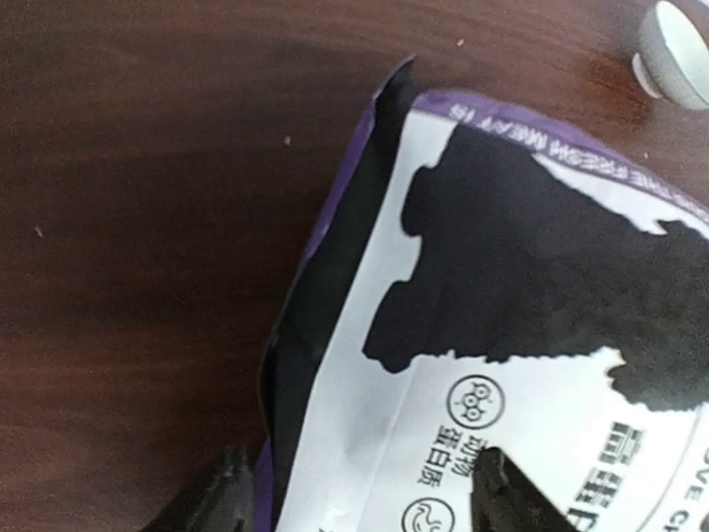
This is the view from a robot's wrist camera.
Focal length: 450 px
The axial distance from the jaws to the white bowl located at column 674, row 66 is 26.8 centimeters.
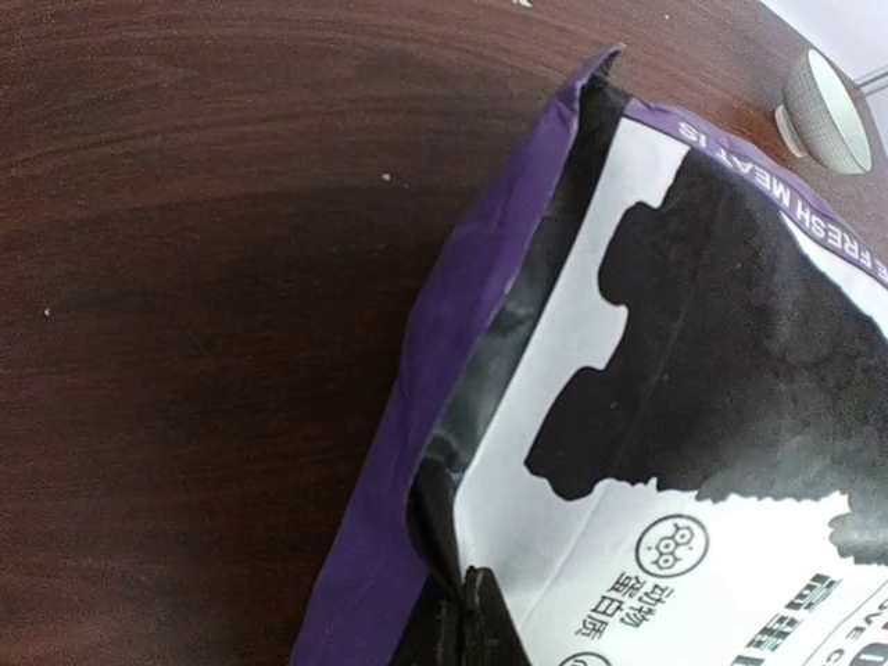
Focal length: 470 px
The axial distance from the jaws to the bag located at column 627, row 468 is 0.7 centimeters.
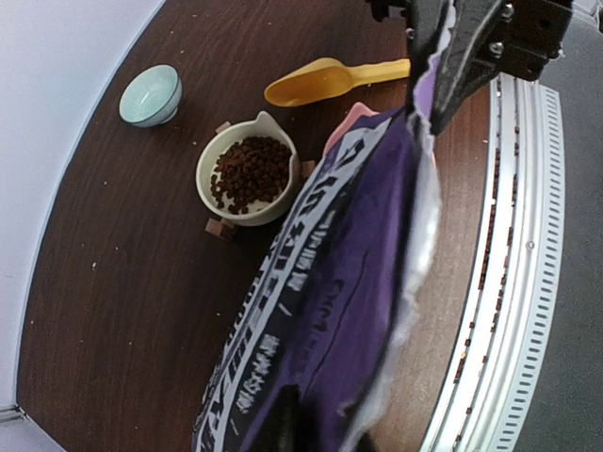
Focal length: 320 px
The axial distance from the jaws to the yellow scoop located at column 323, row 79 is 37.9 centimeters.
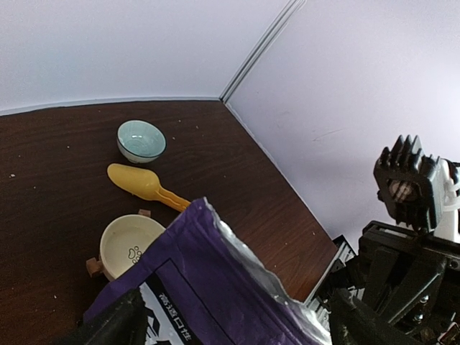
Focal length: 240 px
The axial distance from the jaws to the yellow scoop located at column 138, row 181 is 34.4 centimeters.
